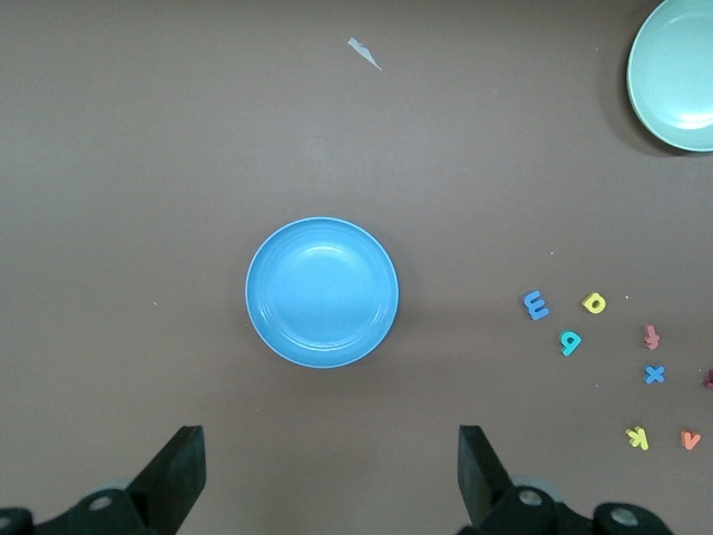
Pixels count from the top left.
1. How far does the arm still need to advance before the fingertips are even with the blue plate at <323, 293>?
~41.6 centimeters
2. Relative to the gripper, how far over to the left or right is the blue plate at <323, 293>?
left 3.9 centimeters
